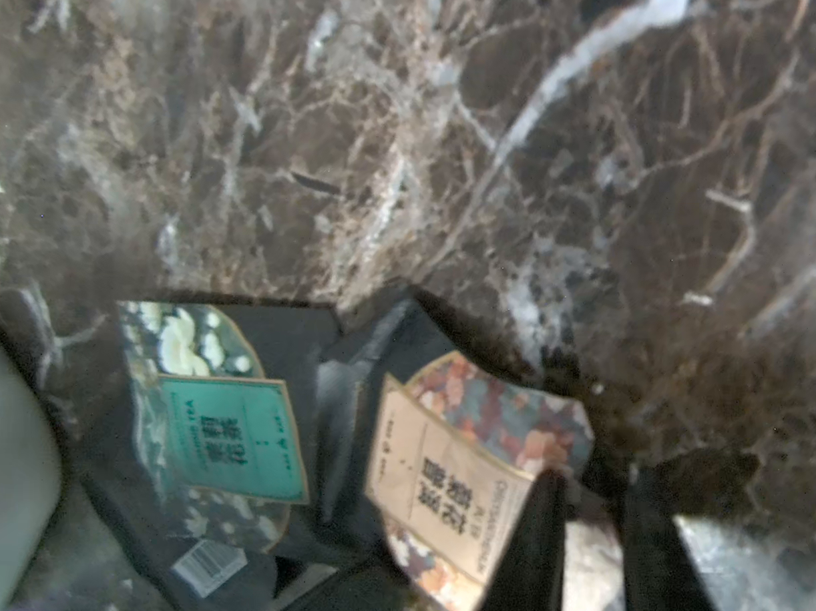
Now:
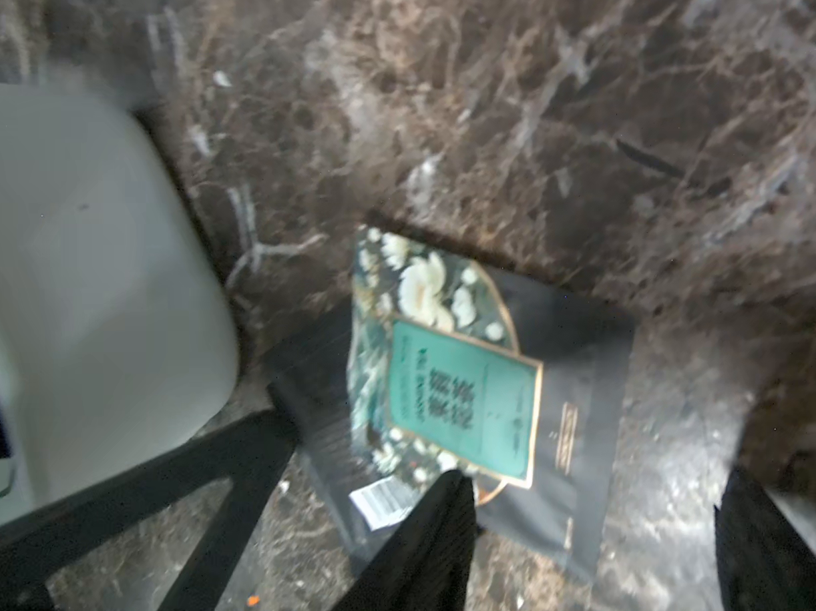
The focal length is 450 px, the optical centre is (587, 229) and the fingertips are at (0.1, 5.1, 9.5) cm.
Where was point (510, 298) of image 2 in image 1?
[248, 329]
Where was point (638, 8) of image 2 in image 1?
[278, 62]
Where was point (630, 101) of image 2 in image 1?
[291, 138]
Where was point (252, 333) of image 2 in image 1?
[69, 429]
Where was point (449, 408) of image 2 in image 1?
[224, 449]
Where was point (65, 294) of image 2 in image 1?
out of view
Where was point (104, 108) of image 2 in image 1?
out of view
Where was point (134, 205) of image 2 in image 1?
out of view
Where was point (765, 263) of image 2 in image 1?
[409, 251]
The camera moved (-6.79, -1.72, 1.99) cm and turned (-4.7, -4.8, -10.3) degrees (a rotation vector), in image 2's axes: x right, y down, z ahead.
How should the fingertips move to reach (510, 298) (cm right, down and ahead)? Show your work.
Match in image 1: (248, 329)
Lens distortion: small
Corrected for the turn = (248, 329) rotated by (4.7, 4.8, 10.3) degrees = (298, 232)
Shift in x = 298 − 510 = -212 px
Pixels from centre = 298 − 587 = -289 px
Depth = (focal length × move right − pixels from centre × move ahead) ÷ shift = (450 × (-6.79) − (-289) × 1.99) ÷ (-212) = (-3055.5 − (-575.11)) ÷ (-212) = -2480.39 ÷ (-212) = 11.7 cm
Right of the camera = (x − centre x) × depth ÷ focal length = (510 − 587) × 11.7 ÷ 450 = -2.0 cm
Down from the camera = (y − centre y) × depth ÷ focal length = (298 − 229) × 11.7 ÷ 450 = 1.8 cm
Offset = (right, down, depth) − fingertips = (-2.0, 1.8, 11.7) − (0.1, 5.1, 9.5) = (-2.1, -3.3, 2.2) cm
Would the fingertips close on that exact spot? no
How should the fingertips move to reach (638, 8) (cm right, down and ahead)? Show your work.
Match in image 1: (278, 62)
Lens distortion: small
Corrected for the turn = (278, 62) rotated by (4.7, 4.8, 10.3) degrees = (357, -21)
Shift in x = 357 − 638 = -281 px
Pixels from centre = 357 − 587 = -230 px
Depth = (focal length × move right − pixels from centre × move ahead) ÷ shift = (450 × (-6.79) − (-230) × 1.99) ÷ (-281) = (-3055.5 − (-457.7)) ÷ (-281) = -2597.8 ÷ (-281) = 9.2 cm
Right of the camera ≈ 1.0 cm
Down from the camera ≈ -4.2 cm
Offset = (right, down, depth) − fingertips = (1.0, -4.2, 9.2) − (0.1, 5.1, 9.5) = (0.9, -9.3, -0.3) cm
Would the fingertips close on that exact spot? no
